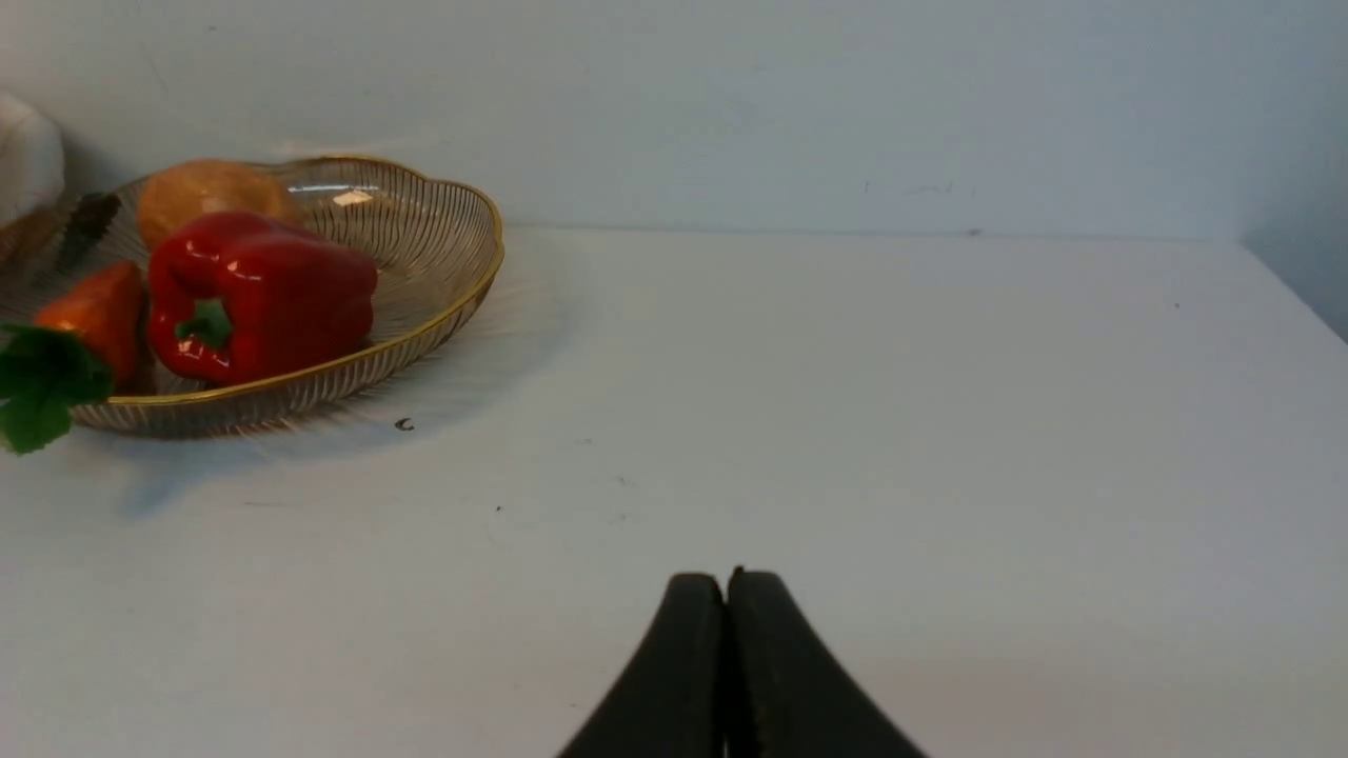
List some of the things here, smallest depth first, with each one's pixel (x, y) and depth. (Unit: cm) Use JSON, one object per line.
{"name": "green leaf", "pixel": [44, 374], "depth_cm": 34.3}
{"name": "red bell pepper", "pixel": [238, 297], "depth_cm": 37.1}
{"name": "orange carrot", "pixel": [102, 311], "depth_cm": 37.3}
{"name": "brown potato", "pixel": [174, 196], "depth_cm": 46.9}
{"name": "gold wire basket", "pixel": [436, 246], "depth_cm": 49.0}
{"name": "white round object", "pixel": [32, 161], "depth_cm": 50.0}

